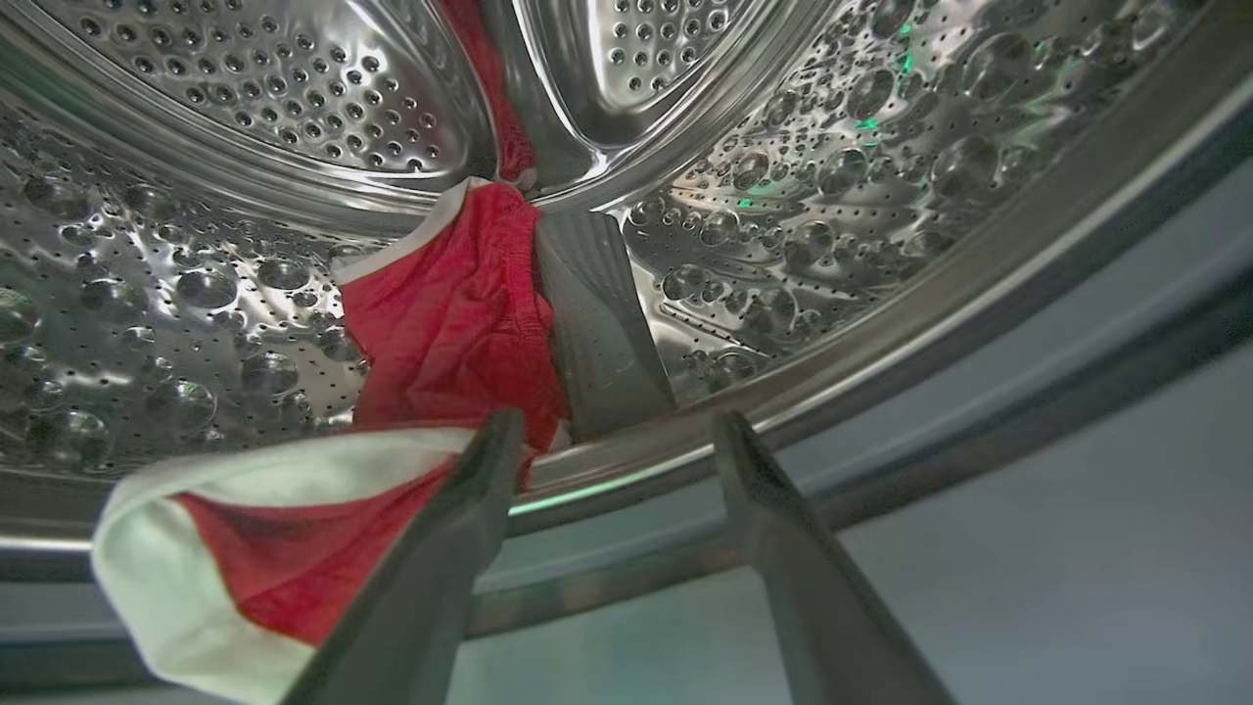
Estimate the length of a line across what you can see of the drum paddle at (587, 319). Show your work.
True size ≈ 5.2 cm
Edge pixels: (554, 327), (640, 307)
Size in the image = √((640 − 554)² + (327 − 307)²) = 88 px
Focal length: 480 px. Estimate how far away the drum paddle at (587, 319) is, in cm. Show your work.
Depth = focal length × true size / size in the image = 480 × 5.2 / 88 = 28.4 cm
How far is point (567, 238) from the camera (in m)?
0.311
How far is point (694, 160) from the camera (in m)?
0.319
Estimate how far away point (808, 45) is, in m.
0.272
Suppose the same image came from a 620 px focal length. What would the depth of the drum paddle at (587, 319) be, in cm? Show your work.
Depth = focal length × true size / size in the image = 620 × 5.2 / 88 = 36.6 cm
